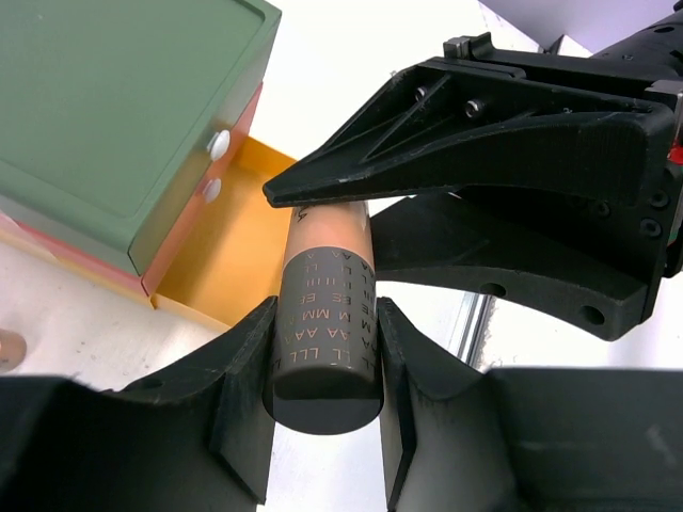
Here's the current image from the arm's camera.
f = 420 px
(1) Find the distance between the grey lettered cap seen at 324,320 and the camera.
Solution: I'd say 10.6 centimeters.
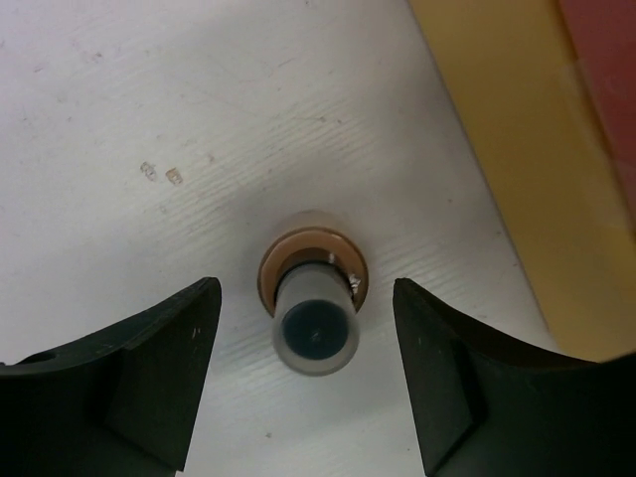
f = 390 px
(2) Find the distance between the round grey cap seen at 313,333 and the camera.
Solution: I'd say 8.5 centimeters.
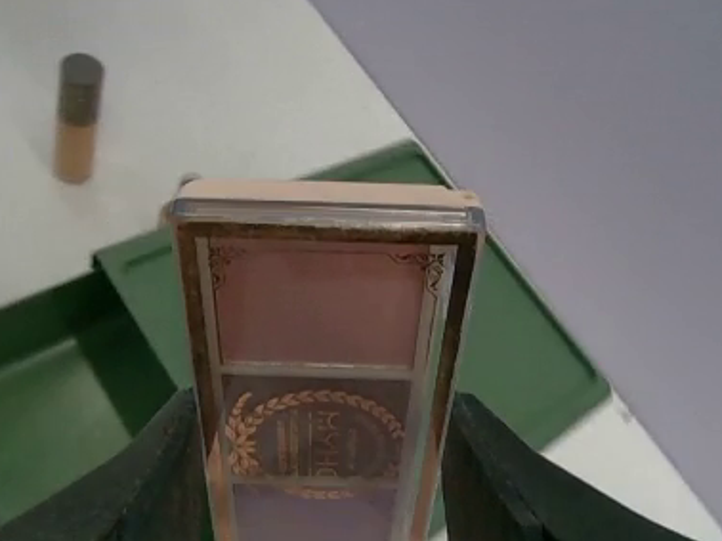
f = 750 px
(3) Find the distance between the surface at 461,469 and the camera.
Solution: I'd say 11.6 centimeters.
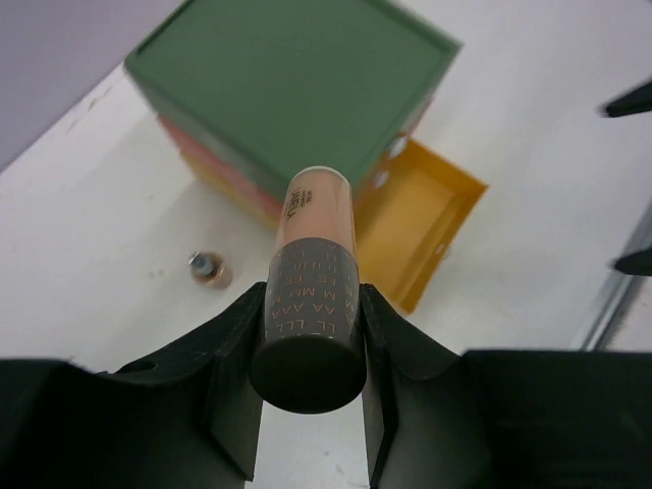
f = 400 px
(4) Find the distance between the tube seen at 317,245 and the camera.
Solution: I'd say 12.7 centimeters.
